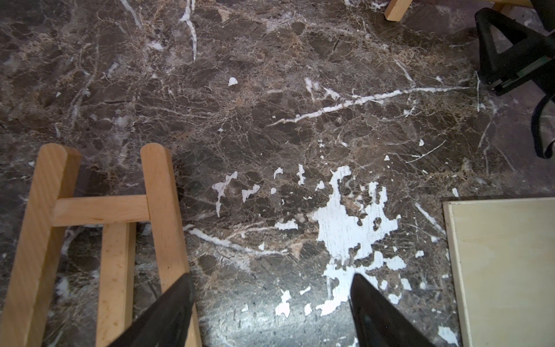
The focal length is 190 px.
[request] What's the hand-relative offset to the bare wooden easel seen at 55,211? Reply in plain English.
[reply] My fingers reach the bare wooden easel seen at 55,211 once I move 6.0 inches left, 0.1 inches up and 1.9 inches forward.
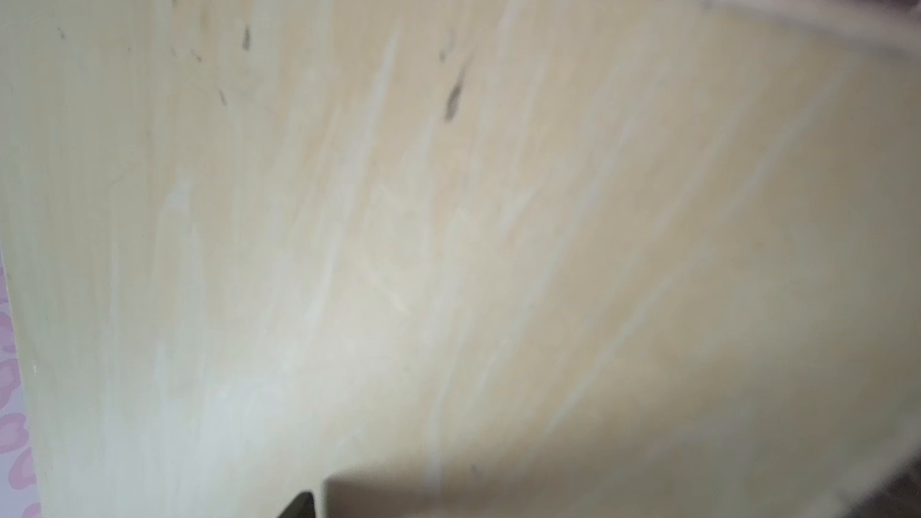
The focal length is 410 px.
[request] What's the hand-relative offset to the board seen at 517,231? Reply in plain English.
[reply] My fingers reach the board seen at 517,231 once I move 0.2 inches right, 2.5 inches up and 0.4 inches back.
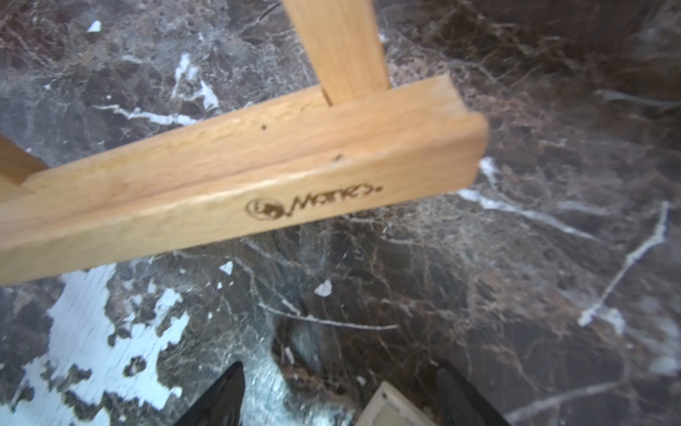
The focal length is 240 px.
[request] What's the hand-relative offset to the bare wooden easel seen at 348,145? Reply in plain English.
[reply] My fingers reach the bare wooden easel seen at 348,145 once I move 0.1 inches left, 3.0 inches up and 0.1 inches back.
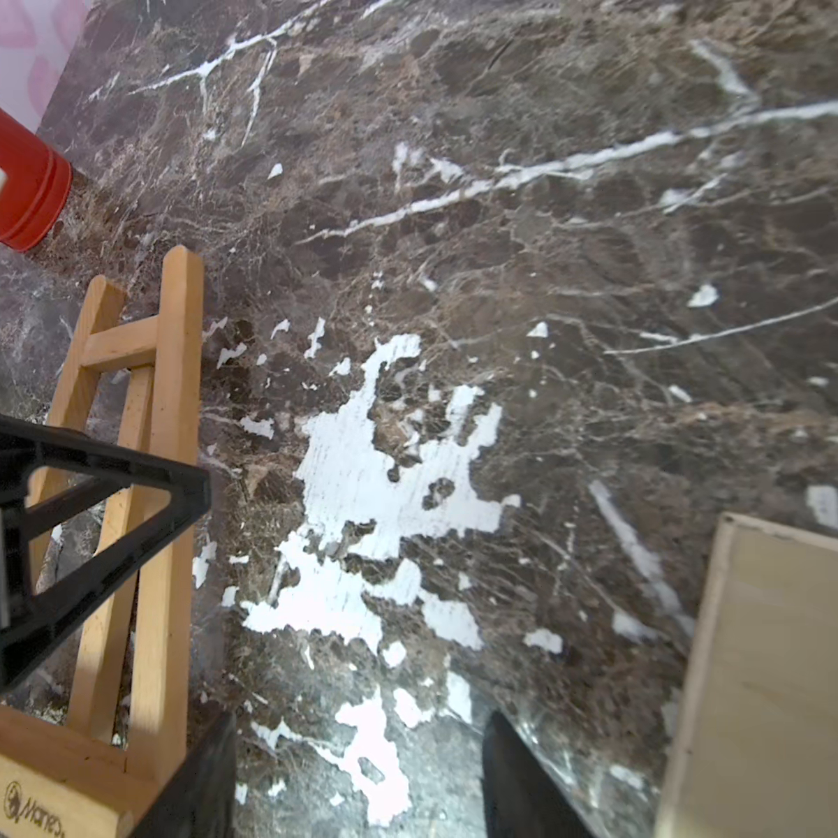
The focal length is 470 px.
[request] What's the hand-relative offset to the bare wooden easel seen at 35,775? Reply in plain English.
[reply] My fingers reach the bare wooden easel seen at 35,775 once I move 4.7 inches left, 3.6 inches down and 1.3 inches forward.
